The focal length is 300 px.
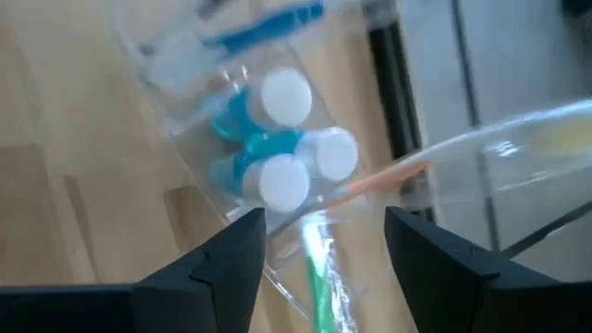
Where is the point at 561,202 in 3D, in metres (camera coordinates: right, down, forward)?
(1.689, 0.237, 1.931)

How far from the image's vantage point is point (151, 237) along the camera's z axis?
18.2 centimetres

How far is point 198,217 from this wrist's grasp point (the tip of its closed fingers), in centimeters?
11.6

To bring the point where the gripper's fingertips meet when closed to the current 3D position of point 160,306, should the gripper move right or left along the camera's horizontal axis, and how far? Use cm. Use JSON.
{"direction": "left", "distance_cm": 2.9}

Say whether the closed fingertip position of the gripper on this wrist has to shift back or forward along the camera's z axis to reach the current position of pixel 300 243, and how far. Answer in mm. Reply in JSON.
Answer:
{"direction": "forward", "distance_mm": 115}

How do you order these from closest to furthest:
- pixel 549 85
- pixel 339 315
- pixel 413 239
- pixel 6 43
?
pixel 413 239 < pixel 6 43 < pixel 339 315 < pixel 549 85

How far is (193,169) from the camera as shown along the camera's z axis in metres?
0.193

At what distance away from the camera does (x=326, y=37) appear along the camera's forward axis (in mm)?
234

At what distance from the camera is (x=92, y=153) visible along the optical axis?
6.68 inches

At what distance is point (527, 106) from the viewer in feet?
5.896

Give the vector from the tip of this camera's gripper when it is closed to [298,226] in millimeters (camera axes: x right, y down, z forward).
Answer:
(-13, 26, 114)

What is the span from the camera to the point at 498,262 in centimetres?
6.6

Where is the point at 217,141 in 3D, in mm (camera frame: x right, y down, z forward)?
(-56, -16, 199)

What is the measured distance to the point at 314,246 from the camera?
0.228 meters

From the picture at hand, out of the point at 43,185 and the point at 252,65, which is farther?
the point at 252,65

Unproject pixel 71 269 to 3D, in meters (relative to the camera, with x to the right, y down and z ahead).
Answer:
(-0.129, 0.058, 0.165)

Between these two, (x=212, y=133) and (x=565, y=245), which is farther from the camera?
(x=565, y=245)

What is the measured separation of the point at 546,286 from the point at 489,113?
1924mm

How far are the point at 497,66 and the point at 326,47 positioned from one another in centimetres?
186.5

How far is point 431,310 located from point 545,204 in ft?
7.668

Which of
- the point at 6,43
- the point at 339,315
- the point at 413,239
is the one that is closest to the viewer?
the point at 413,239

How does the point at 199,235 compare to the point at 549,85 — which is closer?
the point at 199,235

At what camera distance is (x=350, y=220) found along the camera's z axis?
0.242 metres

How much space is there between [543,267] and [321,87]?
2.317 m

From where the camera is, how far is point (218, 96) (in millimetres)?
200

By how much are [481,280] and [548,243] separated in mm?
2420
